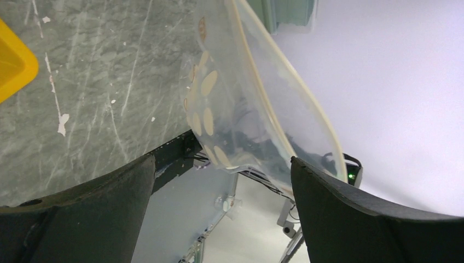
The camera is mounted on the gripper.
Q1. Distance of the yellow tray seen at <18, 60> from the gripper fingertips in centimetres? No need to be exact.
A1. 22 centimetres.

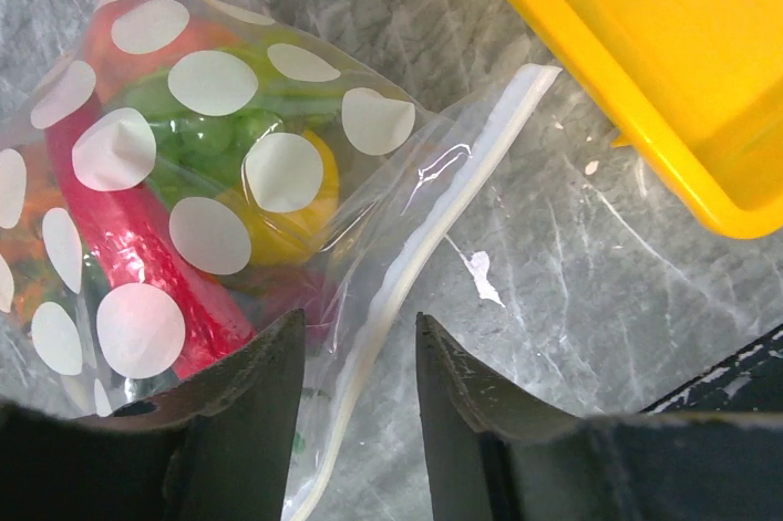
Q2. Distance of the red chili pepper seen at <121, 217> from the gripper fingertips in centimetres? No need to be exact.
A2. 8 centimetres.

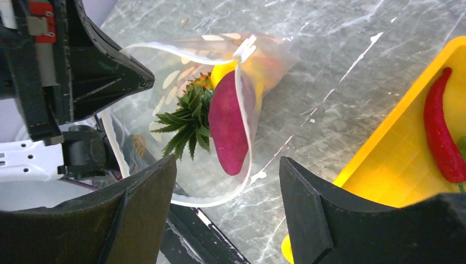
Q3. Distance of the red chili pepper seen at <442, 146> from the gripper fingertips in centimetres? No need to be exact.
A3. 33 centimetres.

